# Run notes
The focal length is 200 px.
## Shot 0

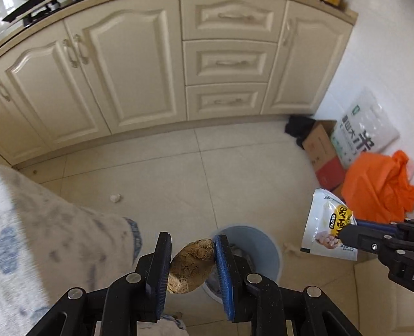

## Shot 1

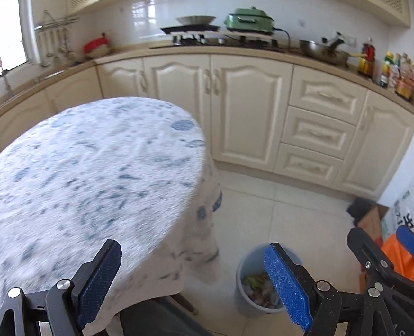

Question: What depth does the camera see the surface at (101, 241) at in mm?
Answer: 164 millimeters

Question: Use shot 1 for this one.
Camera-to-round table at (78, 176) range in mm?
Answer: 240 millimeters

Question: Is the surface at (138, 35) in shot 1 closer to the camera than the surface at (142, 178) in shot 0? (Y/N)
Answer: N

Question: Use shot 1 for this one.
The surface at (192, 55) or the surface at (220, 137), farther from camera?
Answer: the surface at (220, 137)

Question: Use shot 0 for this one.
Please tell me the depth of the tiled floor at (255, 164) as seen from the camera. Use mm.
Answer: 967 millimeters

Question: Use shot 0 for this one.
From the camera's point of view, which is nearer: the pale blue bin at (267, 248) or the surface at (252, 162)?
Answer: the pale blue bin at (267, 248)

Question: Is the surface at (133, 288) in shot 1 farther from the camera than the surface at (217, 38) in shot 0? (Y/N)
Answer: N

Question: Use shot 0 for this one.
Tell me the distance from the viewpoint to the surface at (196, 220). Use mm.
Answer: 800 millimeters

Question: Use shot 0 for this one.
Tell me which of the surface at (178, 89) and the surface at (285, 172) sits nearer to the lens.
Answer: the surface at (178, 89)

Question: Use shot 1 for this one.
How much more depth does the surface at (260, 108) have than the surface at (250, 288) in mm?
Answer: 320 millimeters

